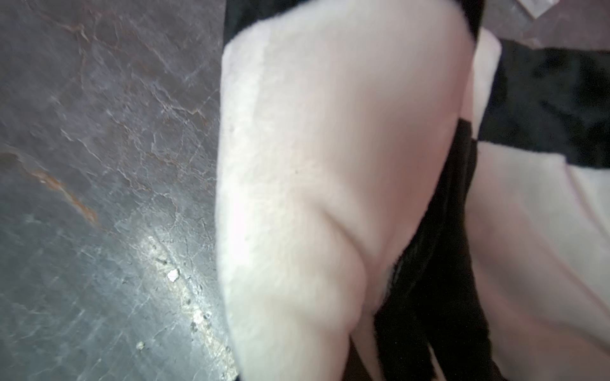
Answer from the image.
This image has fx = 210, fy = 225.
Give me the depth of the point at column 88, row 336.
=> 0.137 m
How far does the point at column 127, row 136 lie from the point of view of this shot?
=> 0.154 m
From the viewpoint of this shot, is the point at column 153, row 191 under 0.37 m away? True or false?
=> true
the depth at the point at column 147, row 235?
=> 0.146 m
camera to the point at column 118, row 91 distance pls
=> 0.157 m
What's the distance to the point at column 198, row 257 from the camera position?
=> 0.146 m
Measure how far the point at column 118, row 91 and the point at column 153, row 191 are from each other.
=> 0.076 m
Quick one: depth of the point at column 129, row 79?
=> 0.159 m
